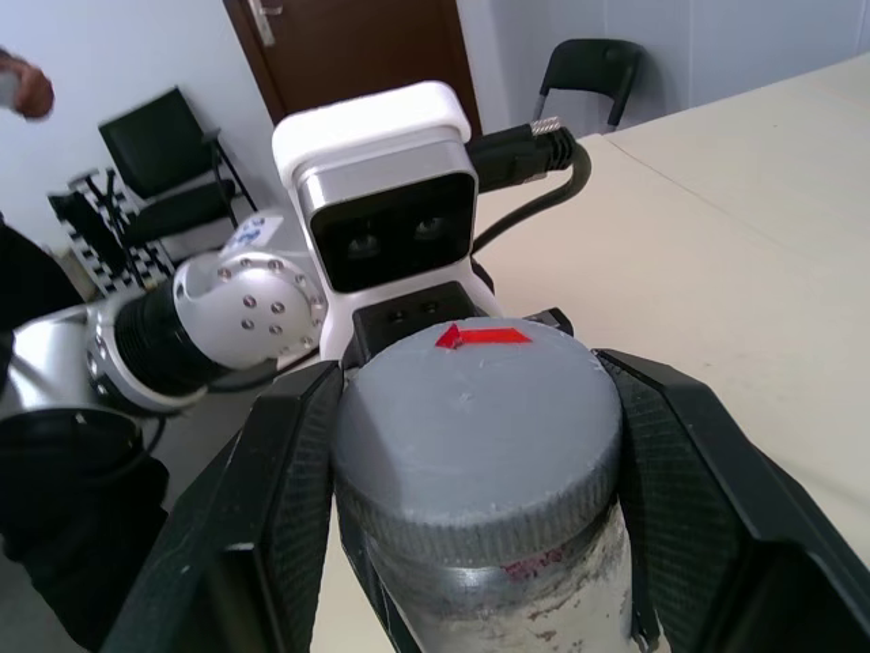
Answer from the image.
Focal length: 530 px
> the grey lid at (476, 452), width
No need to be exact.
About 4cm.
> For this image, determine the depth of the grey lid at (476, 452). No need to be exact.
About 8cm.
